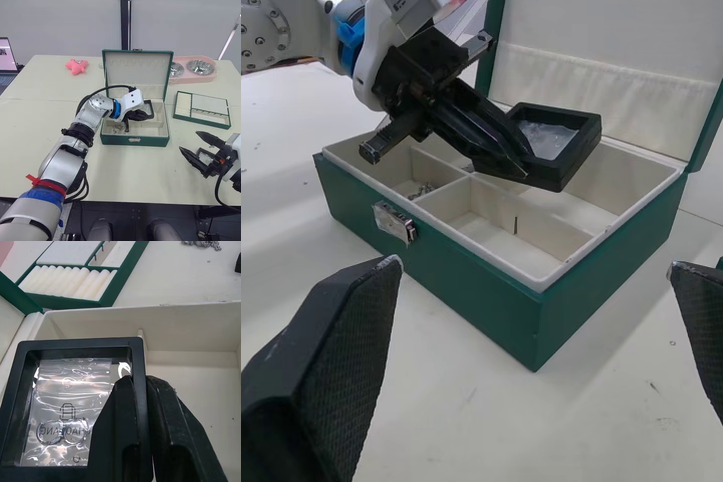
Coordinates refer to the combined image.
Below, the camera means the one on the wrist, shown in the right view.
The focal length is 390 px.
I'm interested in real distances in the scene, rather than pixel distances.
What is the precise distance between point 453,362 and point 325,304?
0.529 feet

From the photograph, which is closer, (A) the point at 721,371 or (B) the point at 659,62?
(A) the point at 721,371

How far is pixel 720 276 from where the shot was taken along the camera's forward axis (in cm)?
8.3

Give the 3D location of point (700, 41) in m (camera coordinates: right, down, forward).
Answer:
(0.154, -0.141, 0.265)

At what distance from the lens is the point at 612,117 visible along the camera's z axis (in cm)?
32.2

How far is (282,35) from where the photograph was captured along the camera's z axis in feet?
0.812

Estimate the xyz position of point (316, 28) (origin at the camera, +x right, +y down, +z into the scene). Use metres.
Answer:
(-0.103, -0.133, 0.250)

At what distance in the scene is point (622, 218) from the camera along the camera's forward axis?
22.1 centimetres

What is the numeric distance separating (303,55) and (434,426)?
0.240m

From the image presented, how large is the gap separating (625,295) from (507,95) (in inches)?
9.22

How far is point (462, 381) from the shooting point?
212 millimetres

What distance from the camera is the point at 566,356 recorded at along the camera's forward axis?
0.728 feet

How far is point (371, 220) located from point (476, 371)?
0.135 meters

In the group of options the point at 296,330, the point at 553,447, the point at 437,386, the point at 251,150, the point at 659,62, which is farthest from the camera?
the point at 251,150

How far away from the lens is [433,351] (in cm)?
22.8

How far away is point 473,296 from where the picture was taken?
228mm

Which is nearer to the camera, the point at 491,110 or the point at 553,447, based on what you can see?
the point at 553,447
